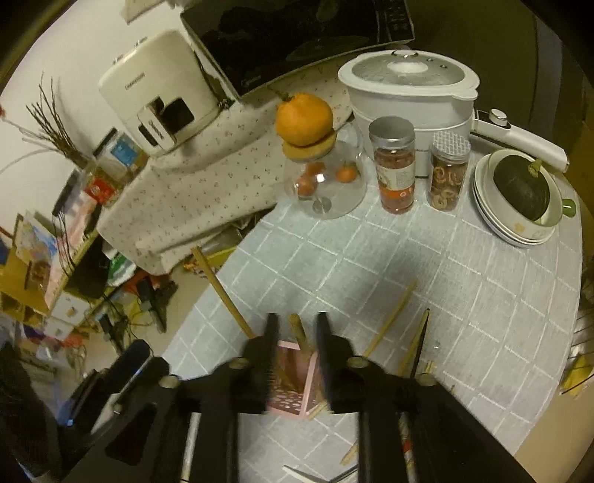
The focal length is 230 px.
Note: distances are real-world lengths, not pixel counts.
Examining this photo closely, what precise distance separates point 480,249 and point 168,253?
2.580 feet

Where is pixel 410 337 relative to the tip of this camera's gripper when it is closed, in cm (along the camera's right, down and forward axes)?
(14.2, 6.1, 12.5)

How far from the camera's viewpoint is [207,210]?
1.890ft

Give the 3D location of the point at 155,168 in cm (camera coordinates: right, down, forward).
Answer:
(-34.9, -22.6, 44.7)

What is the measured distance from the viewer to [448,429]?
0.046 metres

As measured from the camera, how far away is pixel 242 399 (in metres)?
0.069

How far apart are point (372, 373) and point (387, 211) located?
312 millimetres

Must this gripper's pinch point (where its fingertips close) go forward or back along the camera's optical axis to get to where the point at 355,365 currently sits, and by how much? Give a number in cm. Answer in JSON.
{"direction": "back", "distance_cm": 5.1}

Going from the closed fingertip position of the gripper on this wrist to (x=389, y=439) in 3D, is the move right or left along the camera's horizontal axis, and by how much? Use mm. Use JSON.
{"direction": "right", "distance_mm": 24}

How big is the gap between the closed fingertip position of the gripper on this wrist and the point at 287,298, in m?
0.213

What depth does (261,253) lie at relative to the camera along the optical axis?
39.5 cm

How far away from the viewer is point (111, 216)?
1.576 ft

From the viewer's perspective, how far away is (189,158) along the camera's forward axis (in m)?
0.454

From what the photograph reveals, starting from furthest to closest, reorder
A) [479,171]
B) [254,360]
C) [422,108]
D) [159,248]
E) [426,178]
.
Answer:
[159,248]
[426,178]
[479,171]
[422,108]
[254,360]

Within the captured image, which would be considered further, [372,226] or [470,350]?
[372,226]

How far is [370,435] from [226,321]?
1.146 ft

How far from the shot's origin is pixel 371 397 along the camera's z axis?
0.204ft

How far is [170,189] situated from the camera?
1.647 feet

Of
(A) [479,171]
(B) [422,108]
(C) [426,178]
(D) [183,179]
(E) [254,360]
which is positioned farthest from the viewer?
(D) [183,179]

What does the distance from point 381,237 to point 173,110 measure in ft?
1.602

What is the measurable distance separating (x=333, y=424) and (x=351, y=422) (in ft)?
0.078

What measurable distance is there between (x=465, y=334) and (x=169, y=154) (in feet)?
2.190

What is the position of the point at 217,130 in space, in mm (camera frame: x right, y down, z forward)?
(-181, -294, 430)

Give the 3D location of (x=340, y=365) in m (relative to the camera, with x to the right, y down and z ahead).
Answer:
(0.016, 0.039, 0.079)

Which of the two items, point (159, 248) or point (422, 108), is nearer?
point (422, 108)

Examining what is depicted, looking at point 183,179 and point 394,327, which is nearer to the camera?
point 394,327

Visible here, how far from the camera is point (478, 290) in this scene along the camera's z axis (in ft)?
0.780
